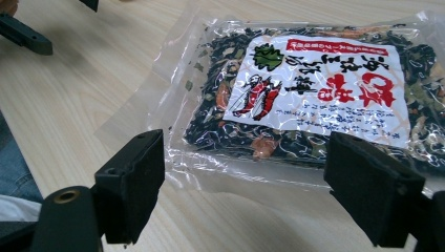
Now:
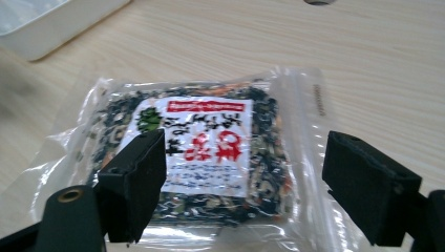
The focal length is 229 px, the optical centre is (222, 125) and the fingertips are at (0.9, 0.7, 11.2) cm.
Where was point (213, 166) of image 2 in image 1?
[359, 109]
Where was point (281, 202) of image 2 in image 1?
out of view
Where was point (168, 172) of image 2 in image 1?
[300, 111]
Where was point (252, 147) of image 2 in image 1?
[407, 95]
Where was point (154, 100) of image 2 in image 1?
[270, 37]
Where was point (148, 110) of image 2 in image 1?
[264, 47]
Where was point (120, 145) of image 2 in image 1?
[235, 78]
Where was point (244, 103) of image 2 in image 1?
[385, 48]
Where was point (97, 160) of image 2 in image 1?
[208, 91]
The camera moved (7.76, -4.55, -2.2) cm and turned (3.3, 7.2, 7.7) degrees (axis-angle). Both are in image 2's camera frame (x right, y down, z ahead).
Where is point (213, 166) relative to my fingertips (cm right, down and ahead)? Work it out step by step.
Same point in image 1: (359, 109)
Lens distortion: small
Without the rotation = (359, 109) rotated by (-3.3, -7.2, -7.7) degrees = (320, 108)
Disparity in x = 320 − 213 = 107 px
Pixels from centre = 320 − 222 = 98 px
Depth = (focal length × move right − pixels from centre × move ahead) / disparity = (229 × 7.76 − 98 × (-2.2)) / 107 = (1777.04 − (-215.6)) / 107 = 1992.64 / 107 = 18.6 cm
Right of the camera = (x − centre x) × depth / focal length = (213 − 222) × 18.6 / 229 = -0.7 cm
Down from the camera = (y − centre y) × depth / focal length = (166 − 125) × 18.6 / 229 = 3.3 cm
From the fingertips = (right, down, depth) − fingertips = (-0.7, 3.3, 18.6) − (0.9, 0.7, 11.2) = (-1.6, 2.6, 7.4) cm
Between the fingers? no
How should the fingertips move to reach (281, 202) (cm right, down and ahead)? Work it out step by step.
Same point in image 1: out of view, so can't triangulate
Depth ≈ 16.9 cm
Right of the camera = (x − centre x) × depth / focal length = (281 − 222) × 16.9 / 229 = 4.4 cm
Down from the camera = (y − centre y) × depth / focal length = (202 − 125) × 16.9 / 229 = 5.7 cm
From the fingertips = (right, down, depth) − fingertips = (4.4, 5.7, 16.9) − (0.9, 0.7, 11.2) = (3.5, 5.0, 5.7) cm
Between the fingers? no
